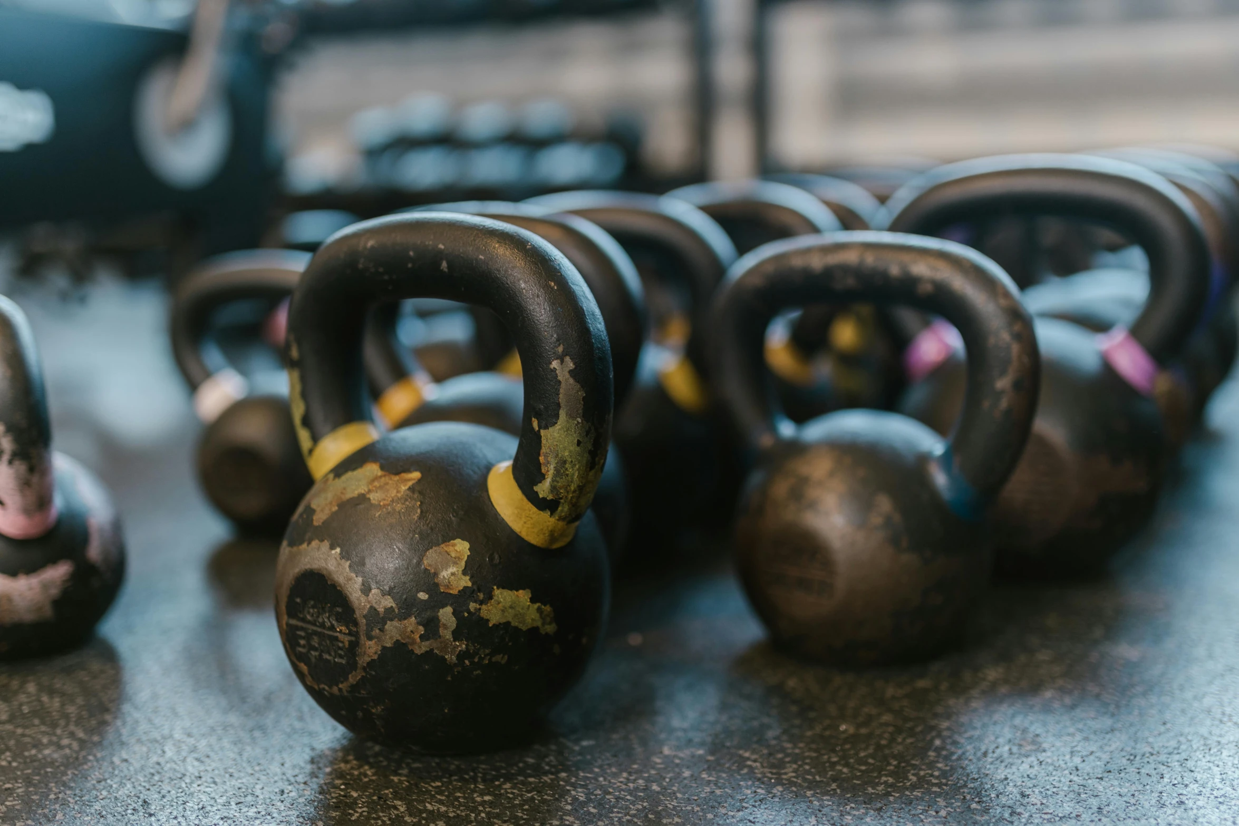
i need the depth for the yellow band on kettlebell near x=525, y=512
The camera is separated from the yellow band on kettlebell near x=525, y=512 by 867 mm.
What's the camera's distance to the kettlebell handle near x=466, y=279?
The range from the camera to the kettlebell handle near x=466, y=279 is 865 mm.
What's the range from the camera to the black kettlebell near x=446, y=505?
The z-distance from the camera to the black kettlebell near x=446, y=505 is 868 mm.
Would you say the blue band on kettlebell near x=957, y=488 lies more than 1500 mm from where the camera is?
nope
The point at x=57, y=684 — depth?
Seen from the camera, the point at x=57, y=684 lies at a depth of 1027 mm.
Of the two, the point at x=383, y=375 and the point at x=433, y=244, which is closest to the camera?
The point at x=383, y=375 and the point at x=433, y=244 differ in depth, and the closer of them is the point at x=433, y=244.
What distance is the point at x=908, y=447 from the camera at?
Along the camera's viewing axis, the point at x=908, y=447 is 1013 mm out.
